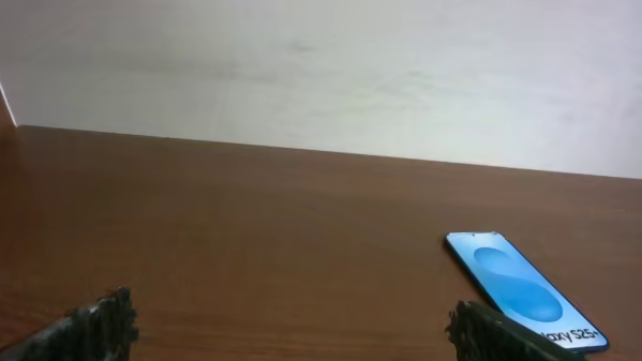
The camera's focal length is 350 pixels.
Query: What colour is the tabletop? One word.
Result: Brown
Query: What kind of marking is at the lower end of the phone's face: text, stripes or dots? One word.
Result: Text
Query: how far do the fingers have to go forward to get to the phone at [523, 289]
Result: Estimated 0.198 meters.
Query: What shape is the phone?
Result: Rectangle with rounded corners
